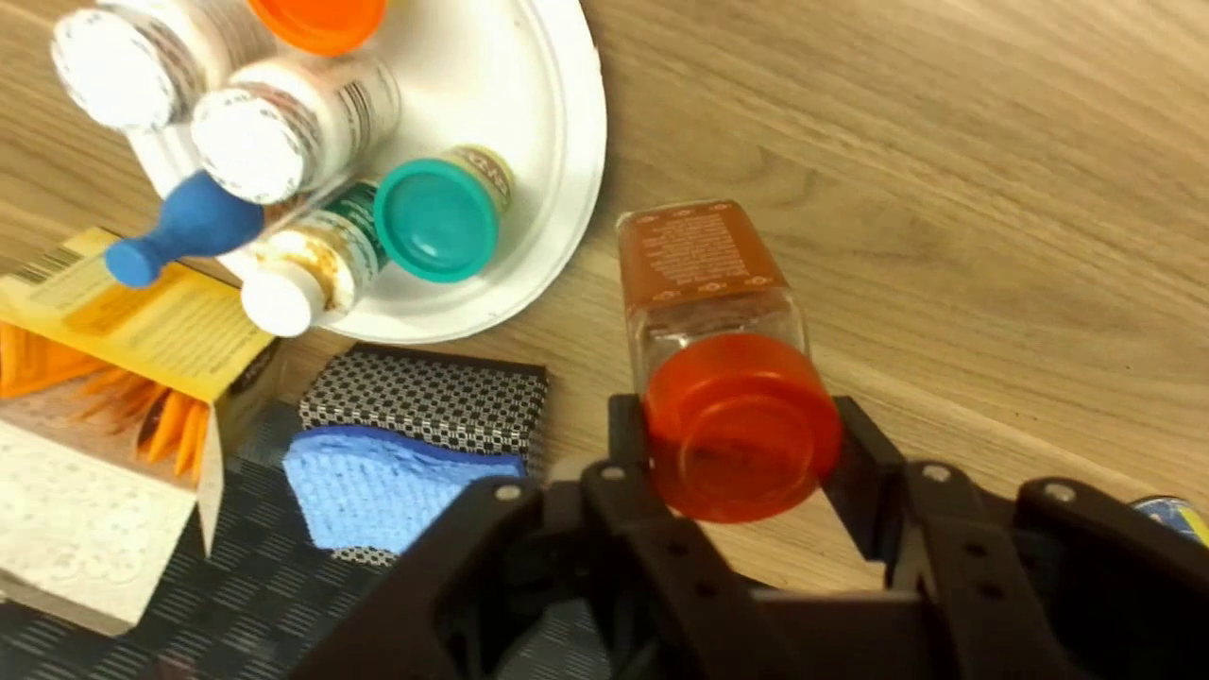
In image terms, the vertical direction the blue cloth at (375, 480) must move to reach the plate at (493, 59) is up.
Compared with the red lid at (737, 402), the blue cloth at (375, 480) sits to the left in the photo.
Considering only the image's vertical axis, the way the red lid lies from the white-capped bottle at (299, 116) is down.
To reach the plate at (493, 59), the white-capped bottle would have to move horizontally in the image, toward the right.
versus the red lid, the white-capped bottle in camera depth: farther
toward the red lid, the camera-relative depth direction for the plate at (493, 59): closer
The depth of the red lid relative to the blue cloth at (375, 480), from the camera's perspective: closer.
